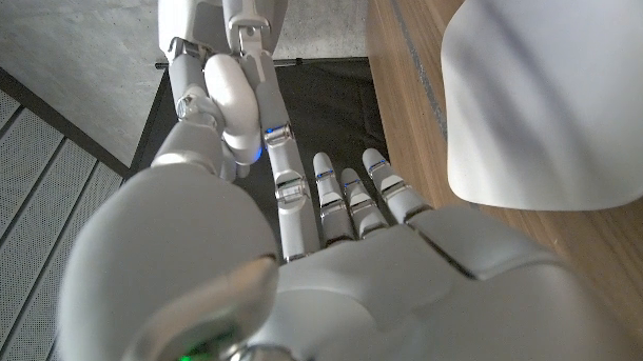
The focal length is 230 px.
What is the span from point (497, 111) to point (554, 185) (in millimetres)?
85

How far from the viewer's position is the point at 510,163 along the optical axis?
0.708ft

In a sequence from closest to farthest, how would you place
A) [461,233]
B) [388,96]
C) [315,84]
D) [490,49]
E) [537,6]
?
[461,233] < [537,6] < [490,49] < [388,96] < [315,84]

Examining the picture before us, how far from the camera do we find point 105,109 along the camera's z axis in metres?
1.138

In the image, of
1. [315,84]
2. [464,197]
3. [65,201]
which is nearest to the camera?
[464,197]

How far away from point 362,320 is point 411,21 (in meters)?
0.548

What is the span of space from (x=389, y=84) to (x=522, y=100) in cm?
45.1

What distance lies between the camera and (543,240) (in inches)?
8.10

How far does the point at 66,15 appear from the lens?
80.9 cm

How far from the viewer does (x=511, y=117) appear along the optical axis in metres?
0.215

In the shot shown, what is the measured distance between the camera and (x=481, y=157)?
0.830ft

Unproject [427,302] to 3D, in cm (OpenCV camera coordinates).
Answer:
(2.4, 2.5, 5.3)

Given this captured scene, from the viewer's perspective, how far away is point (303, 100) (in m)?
0.810

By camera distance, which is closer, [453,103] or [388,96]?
[453,103]

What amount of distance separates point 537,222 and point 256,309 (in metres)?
0.258

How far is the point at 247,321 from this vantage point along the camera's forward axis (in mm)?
48

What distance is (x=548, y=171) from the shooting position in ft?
0.593

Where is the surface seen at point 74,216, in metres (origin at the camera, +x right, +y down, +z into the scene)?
(-1.244, 0.166, 1.122)

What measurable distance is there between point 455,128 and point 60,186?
1.664m

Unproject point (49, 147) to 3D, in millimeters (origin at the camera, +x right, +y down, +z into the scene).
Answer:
(-1312, -144, 1077)

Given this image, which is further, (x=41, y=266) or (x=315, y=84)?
(x=41, y=266)

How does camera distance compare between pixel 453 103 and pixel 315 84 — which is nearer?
pixel 453 103
